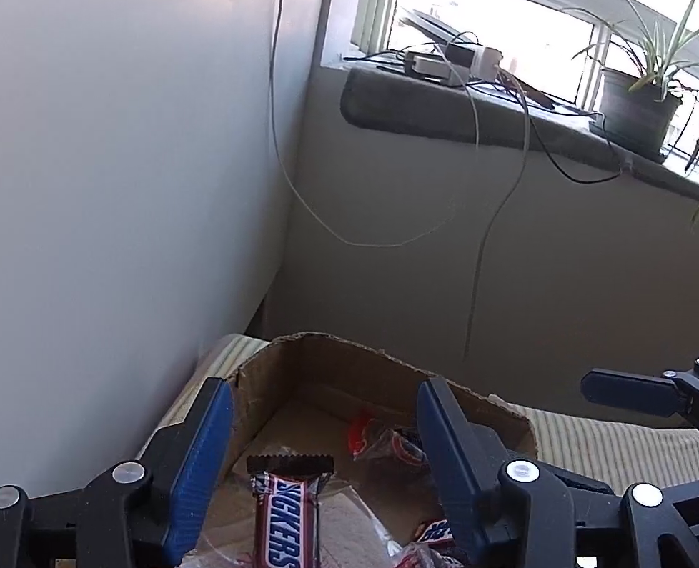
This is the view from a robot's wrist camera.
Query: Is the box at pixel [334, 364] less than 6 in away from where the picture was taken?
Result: nope
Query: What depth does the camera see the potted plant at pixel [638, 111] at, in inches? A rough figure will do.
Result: 21 in
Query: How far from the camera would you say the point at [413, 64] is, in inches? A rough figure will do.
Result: 24 in
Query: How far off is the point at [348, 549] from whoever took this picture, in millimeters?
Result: 176 mm
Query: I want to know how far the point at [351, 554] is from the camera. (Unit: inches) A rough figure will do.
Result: 7 in
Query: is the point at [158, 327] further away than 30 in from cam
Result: nope
